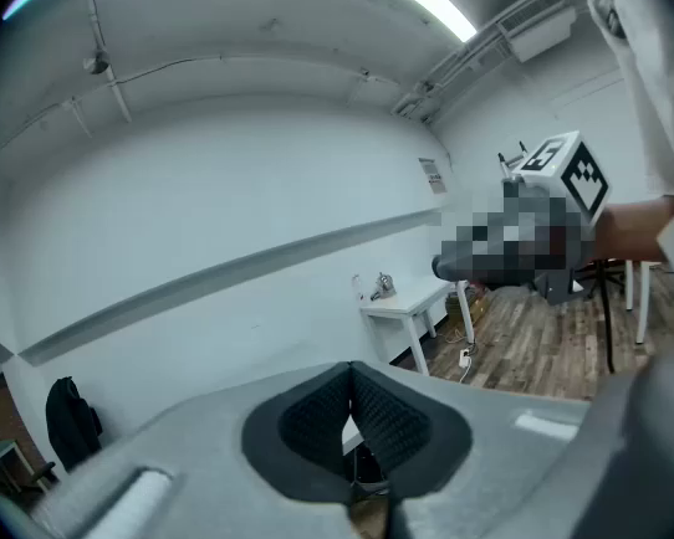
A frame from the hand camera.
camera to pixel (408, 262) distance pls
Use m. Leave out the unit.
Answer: 2.06
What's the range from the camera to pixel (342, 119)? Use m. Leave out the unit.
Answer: 1.83
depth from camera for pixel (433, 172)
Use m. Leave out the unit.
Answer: 2.41
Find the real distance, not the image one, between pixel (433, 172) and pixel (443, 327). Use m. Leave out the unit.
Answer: 2.23
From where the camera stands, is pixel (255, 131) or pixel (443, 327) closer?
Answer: pixel (255, 131)
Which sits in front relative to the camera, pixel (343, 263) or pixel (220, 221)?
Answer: pixel (220, 221)
